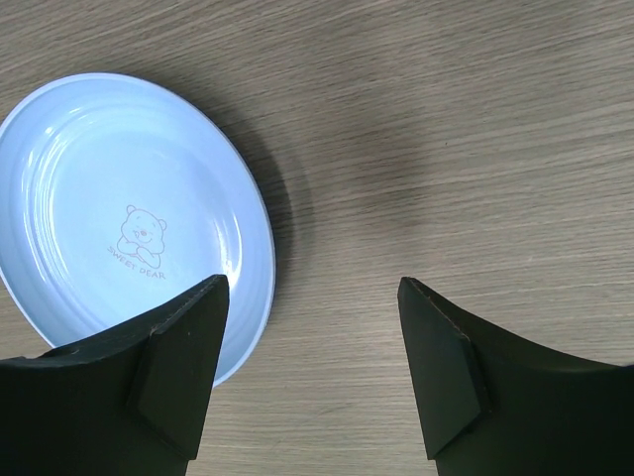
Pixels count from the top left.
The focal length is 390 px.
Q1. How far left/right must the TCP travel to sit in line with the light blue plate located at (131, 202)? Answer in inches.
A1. 4.5 inches to the left

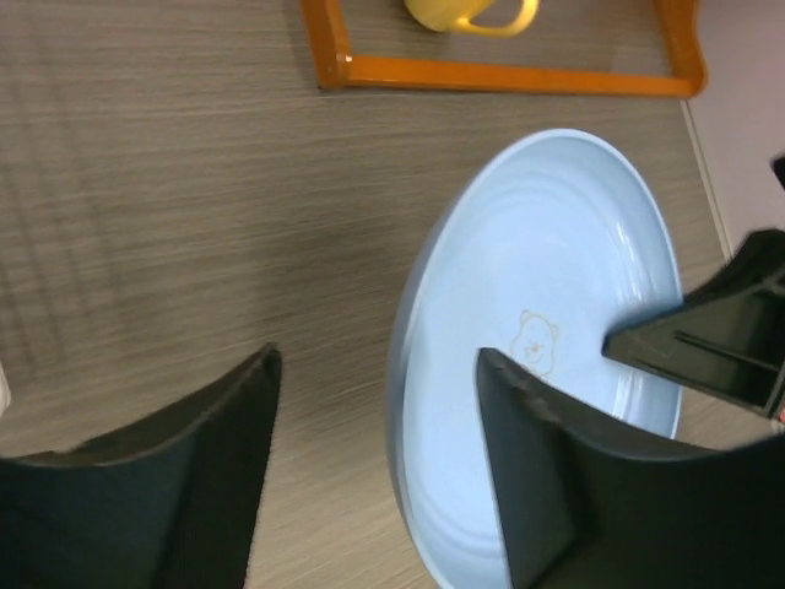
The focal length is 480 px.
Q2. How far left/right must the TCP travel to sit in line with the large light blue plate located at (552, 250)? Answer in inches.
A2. 3.1 inches to the right

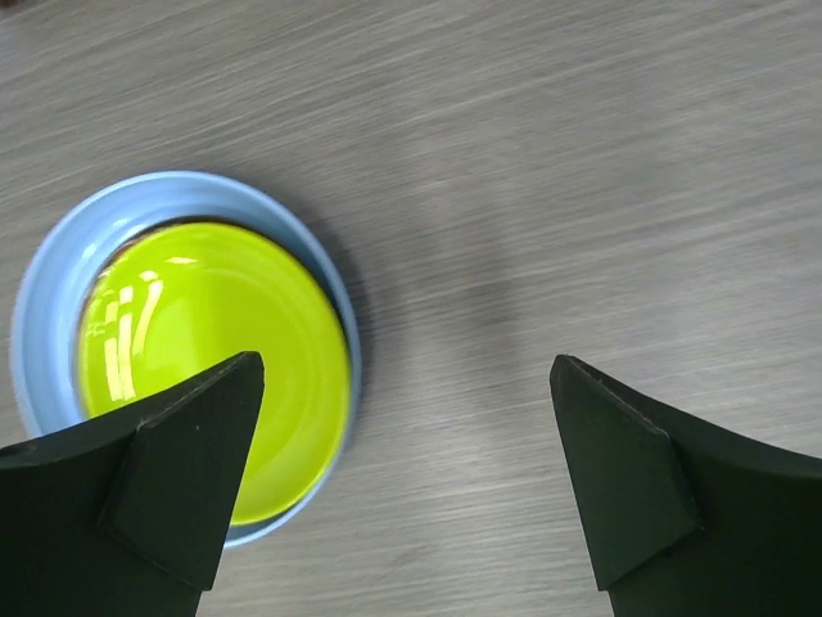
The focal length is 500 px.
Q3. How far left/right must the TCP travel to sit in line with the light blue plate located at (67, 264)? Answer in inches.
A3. 7.4 inches to the left

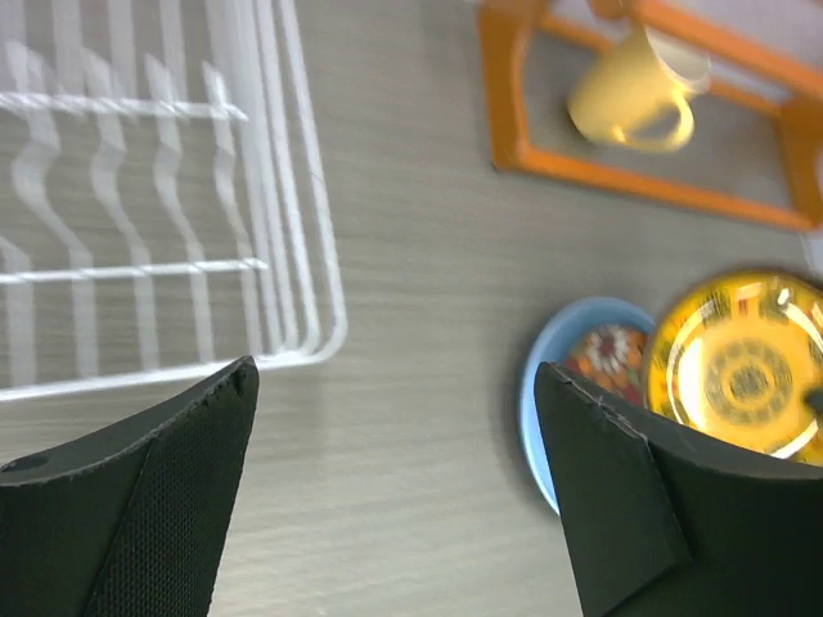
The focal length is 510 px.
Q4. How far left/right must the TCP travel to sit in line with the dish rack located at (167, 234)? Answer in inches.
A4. 6.1 inches to the left

